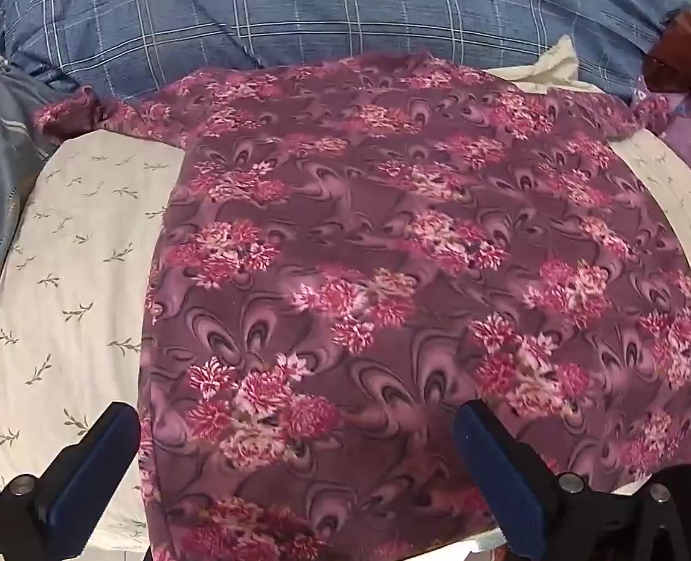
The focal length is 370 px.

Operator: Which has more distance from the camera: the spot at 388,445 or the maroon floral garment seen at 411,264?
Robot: The maroon floral garment seen at 411,264
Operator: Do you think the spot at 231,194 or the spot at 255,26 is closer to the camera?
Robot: The spot at 231,194
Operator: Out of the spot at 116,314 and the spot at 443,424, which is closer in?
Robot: The spot at 443,424
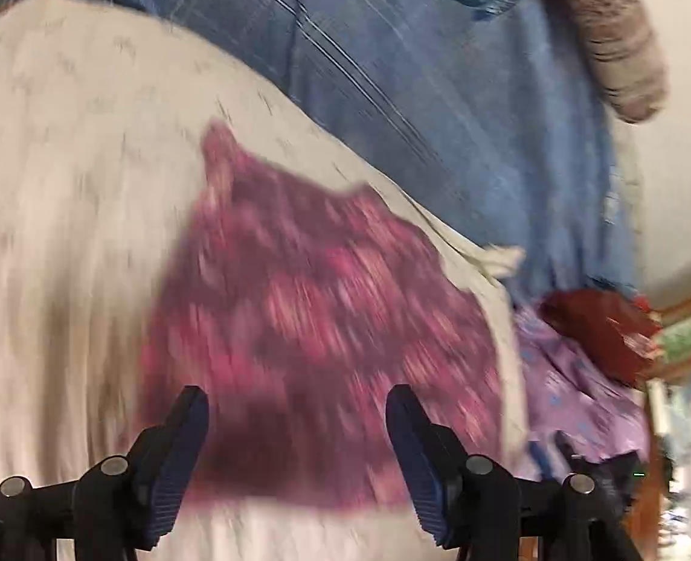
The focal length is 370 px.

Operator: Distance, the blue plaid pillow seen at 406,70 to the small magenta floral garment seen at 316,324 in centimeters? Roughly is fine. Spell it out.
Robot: Thirty-four centimetres
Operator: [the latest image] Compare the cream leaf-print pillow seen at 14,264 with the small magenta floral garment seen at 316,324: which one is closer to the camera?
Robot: The cream leaf-print pillow
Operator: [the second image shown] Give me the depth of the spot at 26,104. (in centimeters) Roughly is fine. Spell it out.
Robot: Fifteen centimetres
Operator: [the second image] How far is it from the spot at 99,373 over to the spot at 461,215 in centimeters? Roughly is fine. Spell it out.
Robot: Fifty-six centimetres
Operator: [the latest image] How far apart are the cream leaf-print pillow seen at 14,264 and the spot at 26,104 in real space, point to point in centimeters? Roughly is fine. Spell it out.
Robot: Eleven centimetres
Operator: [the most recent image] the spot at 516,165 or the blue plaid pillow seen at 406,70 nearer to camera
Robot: The blue plaid pillow seen at 406,70
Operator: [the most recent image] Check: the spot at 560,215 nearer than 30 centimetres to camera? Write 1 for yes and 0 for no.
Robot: 0
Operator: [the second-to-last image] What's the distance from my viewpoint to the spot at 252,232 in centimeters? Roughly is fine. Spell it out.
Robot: Twenty-two centimetres
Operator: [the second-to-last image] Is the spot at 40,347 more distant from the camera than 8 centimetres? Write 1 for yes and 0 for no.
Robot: 1
